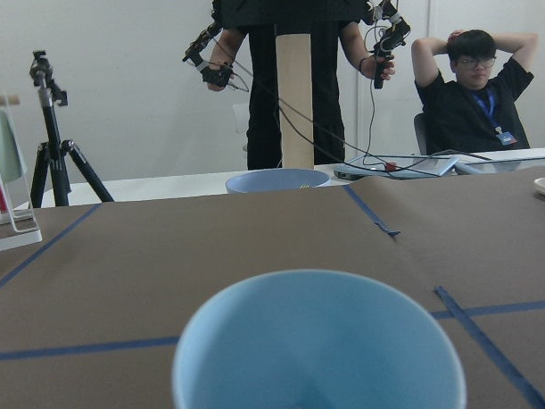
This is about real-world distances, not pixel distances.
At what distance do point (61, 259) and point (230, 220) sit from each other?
20.3 centimetres

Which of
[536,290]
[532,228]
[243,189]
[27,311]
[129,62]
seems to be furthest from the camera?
[129,62]

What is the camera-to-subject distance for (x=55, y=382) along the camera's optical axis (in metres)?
0.266

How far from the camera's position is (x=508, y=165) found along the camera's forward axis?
104.6 centimetres

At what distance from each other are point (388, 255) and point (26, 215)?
1.641ft

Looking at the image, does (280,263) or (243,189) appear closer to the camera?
(280,263)

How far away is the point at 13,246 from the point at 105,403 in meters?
0.340

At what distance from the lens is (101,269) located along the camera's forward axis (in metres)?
0.428

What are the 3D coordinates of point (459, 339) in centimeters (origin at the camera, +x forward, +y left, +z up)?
(27.8, -12.7, -9.2)

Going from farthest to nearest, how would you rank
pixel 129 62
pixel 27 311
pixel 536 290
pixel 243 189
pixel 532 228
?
1. pixel 129 62
2. pixel 243 189
3. pixel 532 228
4. pixel 27 311
5. pixel 536 290

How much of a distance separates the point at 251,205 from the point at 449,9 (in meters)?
2.321

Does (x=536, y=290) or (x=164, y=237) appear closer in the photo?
(x=536, y=290)

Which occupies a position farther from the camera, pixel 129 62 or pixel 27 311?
pixel 129 62

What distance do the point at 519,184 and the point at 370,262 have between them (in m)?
0.362

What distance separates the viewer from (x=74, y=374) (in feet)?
0.894

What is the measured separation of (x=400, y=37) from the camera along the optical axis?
124.6 centimetres

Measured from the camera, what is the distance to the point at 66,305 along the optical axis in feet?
1.180

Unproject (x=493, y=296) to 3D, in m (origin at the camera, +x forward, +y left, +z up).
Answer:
(0.328, -0.177, -0.073)

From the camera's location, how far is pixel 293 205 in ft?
1.948

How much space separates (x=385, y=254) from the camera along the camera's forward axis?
0.418 metres

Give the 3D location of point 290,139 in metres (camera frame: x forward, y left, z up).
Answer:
(1.237, -0.053, 0.192)

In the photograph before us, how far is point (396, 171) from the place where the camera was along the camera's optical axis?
1049mm
